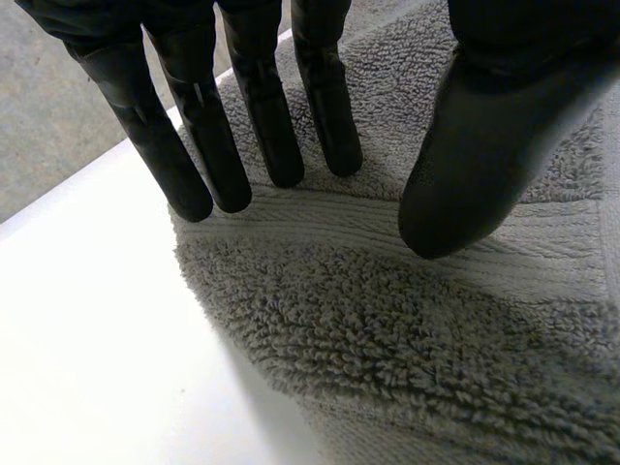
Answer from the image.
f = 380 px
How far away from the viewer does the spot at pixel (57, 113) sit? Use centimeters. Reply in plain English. The distance from the camera to the spot at pixel (57, 113) is 57.8 cm.
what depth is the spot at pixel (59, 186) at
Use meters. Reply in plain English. The distance between the lens and the spot at pixel (59, 186) is 0.581 m.
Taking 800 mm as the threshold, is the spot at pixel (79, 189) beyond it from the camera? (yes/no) No
